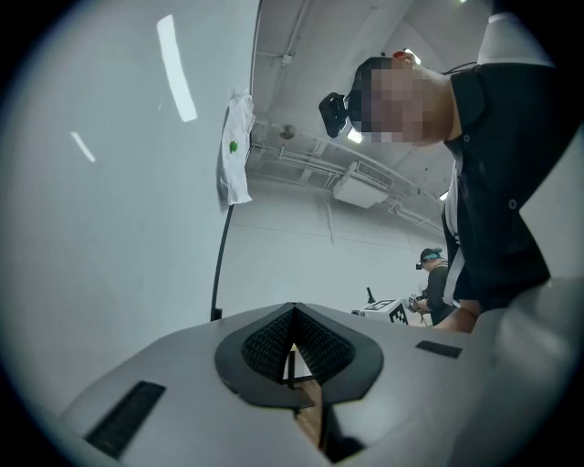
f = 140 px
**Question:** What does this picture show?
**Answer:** A low, wide-angle view past a gripper's dark jaws shows a person in a dark shirt with a device strapped to their head, another person farther back, and a white-walled room with pipes along the ceiling.

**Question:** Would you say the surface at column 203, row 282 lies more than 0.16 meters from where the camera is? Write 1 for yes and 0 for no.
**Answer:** 1

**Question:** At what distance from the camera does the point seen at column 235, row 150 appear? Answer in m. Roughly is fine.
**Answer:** 0.3 meters.

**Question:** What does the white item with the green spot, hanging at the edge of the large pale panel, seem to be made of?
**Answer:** Cloth or paper

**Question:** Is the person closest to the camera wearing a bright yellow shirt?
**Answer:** No, it's dark.

